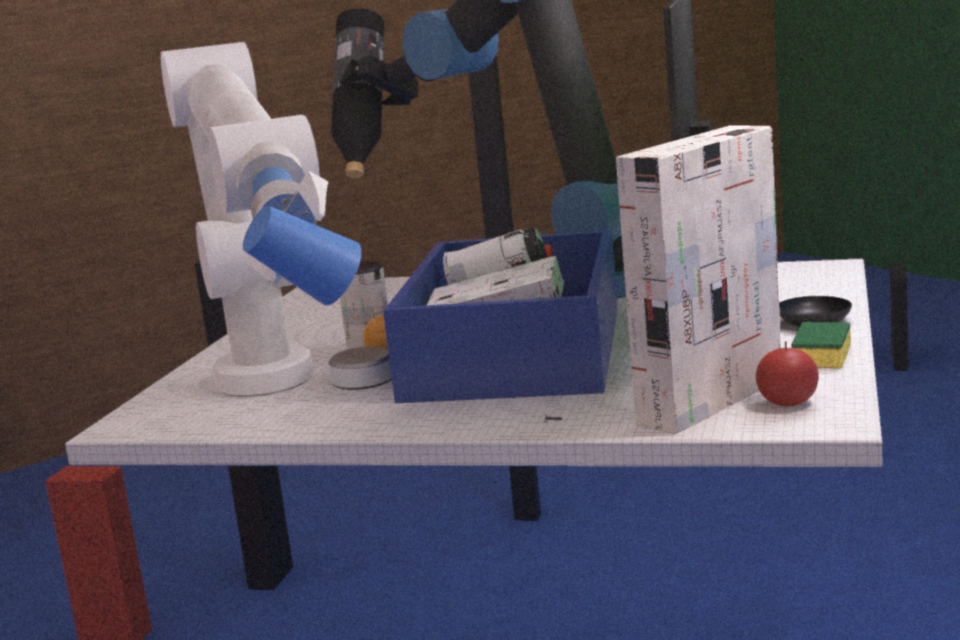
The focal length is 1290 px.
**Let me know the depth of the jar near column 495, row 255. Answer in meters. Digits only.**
1.71

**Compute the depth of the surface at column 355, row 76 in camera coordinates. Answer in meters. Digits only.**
2.20

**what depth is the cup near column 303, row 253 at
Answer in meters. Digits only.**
1.27

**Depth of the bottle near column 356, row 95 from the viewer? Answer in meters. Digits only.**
2.24

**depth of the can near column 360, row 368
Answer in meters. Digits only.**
1.65

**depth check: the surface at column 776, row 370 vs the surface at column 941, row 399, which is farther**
surface at column 941, row 399

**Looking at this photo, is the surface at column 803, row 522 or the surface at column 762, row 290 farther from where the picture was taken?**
surface at column 803, row 522

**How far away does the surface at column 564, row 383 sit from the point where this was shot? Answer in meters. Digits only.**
1.56

